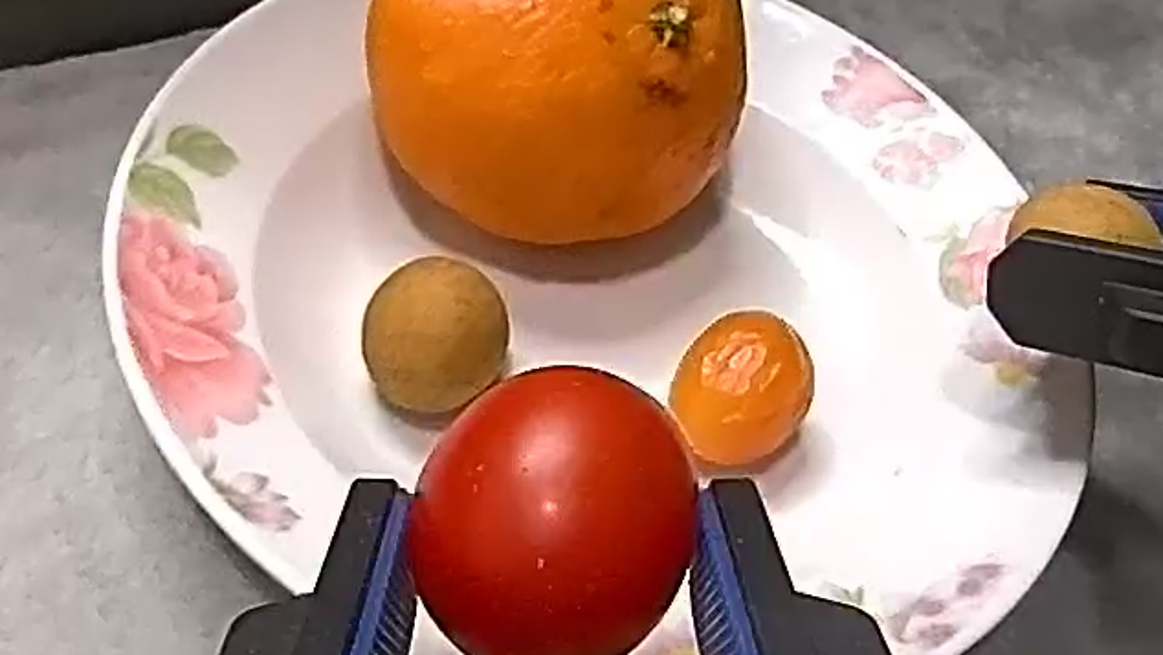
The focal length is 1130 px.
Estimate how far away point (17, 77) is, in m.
0.233
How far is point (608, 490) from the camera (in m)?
0.105
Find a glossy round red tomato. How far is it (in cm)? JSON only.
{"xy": [551, 520], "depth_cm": 10.3}
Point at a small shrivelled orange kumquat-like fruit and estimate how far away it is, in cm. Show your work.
Position in the image: (740, 386)
Opposite edges: (710, 324), (779, 460)
Apparent span = sqrt((779 - 710)**2 + (460 - 324)**2) = 153 px
True span ~ 2.7 cm
Distance from the camera = focal length * true span / apparent span = 1130 * 2.7 / 153 = 19.9 cm
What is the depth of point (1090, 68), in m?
0.322
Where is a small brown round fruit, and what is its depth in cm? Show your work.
Position in the image: (431, 336)
Opposite edges: (373, 384), (495, 284)
Apparent span = sqrt((495 - 373)**2 + (384 - 284)**2) = 158 px
True span ~ 2.6 cm
Distance from the camera = focal length * true span / apparent span = 1130 * 2.6 / 158 = 18.6 cm
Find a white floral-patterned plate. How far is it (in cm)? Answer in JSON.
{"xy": [193, 325], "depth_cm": 17.2}
